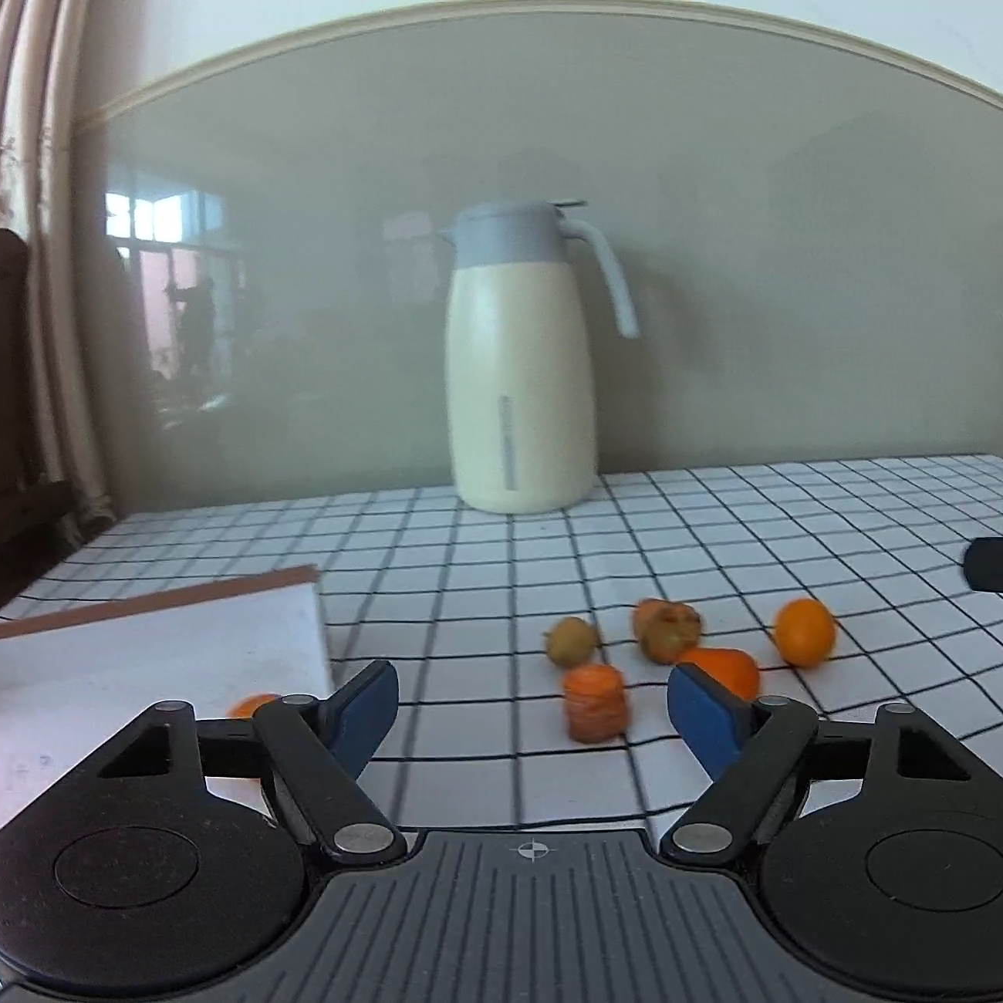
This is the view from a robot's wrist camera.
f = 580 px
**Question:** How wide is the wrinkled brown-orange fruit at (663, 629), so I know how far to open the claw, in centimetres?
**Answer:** 3.5 cm

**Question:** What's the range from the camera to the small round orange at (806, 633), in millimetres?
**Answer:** 260 mm

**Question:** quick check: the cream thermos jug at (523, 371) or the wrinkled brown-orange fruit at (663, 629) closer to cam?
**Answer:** The wrinkled brown-orange fruit

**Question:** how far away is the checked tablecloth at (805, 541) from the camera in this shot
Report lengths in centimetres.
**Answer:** 41.5 cm

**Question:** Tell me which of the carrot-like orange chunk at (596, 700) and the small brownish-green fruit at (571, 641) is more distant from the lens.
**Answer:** The small brownish-green fruit

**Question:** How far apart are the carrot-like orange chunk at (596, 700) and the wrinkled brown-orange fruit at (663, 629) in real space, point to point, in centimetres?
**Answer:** 6.1 cm

